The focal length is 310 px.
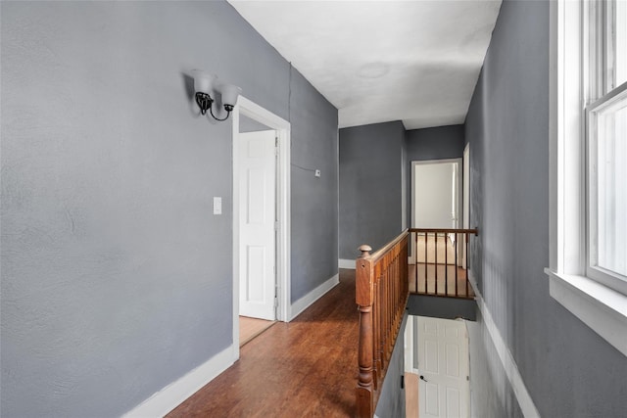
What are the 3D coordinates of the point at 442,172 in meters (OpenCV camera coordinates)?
(4.00, -1.13, 9.59)

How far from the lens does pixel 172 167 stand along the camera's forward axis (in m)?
1.83

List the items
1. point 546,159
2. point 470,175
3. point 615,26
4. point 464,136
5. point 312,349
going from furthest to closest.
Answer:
point 464,136, point 470,175, point 312,349, point 546,159, point 615,26

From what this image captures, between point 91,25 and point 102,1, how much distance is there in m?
0.14

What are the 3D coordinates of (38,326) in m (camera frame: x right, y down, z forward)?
(-1.07, 0.46, 1.21)

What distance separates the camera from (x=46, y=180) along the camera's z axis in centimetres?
123

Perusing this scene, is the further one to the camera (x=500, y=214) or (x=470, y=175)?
(x=470, y=175)

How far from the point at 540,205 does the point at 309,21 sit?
6.96ft

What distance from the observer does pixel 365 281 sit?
175 cm

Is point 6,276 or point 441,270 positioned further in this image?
point 441,270

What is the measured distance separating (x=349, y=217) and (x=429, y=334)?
2938 mm

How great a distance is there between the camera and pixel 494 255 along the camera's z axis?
275cm

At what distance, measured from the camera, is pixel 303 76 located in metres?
3.52

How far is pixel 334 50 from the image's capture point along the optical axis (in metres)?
2.95

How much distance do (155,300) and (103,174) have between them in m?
0.72

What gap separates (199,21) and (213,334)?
2095 millimetres

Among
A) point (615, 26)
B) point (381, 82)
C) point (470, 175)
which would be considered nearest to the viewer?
point (615, 26)

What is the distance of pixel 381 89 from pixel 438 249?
4.85m

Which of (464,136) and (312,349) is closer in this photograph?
(312,349)

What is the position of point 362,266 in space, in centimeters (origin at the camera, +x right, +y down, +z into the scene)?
(28, 33, 175)

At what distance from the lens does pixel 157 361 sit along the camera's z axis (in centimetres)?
171

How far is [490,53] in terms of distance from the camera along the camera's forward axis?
282 centimetres

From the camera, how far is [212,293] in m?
2.13
